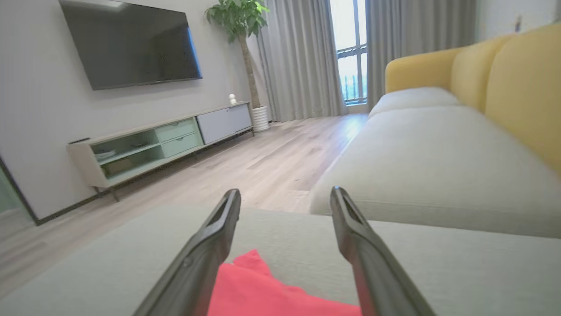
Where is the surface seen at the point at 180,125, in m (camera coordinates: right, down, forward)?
(-0.979, -0.317, 2.215)

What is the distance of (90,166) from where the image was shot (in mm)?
1679

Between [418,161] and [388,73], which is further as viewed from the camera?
[388,73]

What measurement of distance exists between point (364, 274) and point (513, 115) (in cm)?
111.7

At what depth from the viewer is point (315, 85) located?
3.70 meters

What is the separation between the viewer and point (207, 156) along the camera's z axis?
8.543ft

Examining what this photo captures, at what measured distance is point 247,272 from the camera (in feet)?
0.80

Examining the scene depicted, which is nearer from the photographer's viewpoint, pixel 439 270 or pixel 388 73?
pixel 439 270

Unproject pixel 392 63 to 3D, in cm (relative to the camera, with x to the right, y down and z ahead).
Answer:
(116.1, -97.5, 237.6)

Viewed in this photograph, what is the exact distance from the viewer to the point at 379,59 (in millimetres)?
3142

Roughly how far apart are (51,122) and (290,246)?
86.69 inches

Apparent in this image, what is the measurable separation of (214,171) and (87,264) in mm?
1675

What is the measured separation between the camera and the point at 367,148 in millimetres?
756

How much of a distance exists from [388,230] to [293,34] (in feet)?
12.65

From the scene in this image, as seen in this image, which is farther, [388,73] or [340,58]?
[340,58]

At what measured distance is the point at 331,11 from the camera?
3296 mm

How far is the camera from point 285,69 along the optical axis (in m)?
3.86

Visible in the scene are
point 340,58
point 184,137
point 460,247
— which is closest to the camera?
point 460,247

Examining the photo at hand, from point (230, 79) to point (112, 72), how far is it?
1597 millimetres

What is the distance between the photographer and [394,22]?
2.94 m

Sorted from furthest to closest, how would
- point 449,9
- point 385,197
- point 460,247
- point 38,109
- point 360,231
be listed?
point 449,9 → point 38,109 → point 385,197 → point 460,247 → point 360,231

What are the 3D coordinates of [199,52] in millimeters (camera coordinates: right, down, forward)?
(-1001, -1296, 2872)

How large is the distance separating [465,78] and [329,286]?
186.7cm
